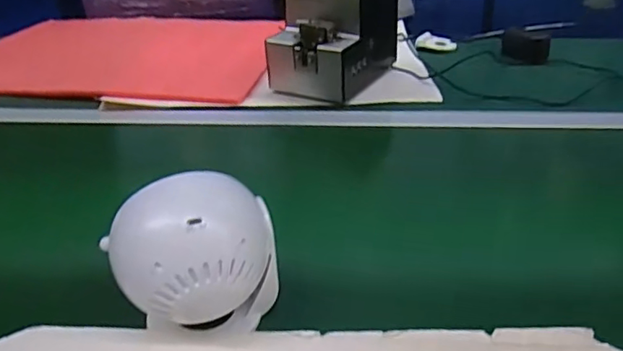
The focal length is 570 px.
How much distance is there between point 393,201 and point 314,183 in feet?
0.568

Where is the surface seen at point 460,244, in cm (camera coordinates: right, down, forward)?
(31.4, 14.6, 120.3)

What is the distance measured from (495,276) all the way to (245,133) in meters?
0.600

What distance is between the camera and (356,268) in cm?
124.2

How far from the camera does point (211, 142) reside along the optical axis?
122.6cm

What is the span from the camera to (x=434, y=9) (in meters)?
1.129

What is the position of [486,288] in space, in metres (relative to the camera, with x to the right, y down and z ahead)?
(0.361, 0.233, 1.171)

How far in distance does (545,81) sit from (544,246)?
42.4 centimetres

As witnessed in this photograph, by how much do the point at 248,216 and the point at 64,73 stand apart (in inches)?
30.21

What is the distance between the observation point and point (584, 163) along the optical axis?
3.499ft

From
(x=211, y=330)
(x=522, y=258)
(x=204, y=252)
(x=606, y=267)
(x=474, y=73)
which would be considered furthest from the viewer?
(x=522, y=258)

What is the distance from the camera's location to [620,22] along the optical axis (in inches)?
43.85

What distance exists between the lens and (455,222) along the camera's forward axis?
1207 millimetres

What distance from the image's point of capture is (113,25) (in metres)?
1.145

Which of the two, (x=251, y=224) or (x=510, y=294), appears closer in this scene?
(x=251, y=224)

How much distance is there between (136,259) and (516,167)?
0.937 m

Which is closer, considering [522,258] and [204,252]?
[204,252]

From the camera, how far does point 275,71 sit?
0.835 metres

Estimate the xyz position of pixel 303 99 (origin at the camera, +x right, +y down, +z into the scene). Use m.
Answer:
(-0.011, -0.109, 0.819)

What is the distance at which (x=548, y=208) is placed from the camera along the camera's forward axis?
111.6cm

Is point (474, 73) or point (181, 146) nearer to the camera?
point (474, 73)

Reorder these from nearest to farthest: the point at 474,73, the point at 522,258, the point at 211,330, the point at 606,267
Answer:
the point at 211,330 → the point at 474,73 → the point at 606,267 → the point at 522,258

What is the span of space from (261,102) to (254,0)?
0.418 m
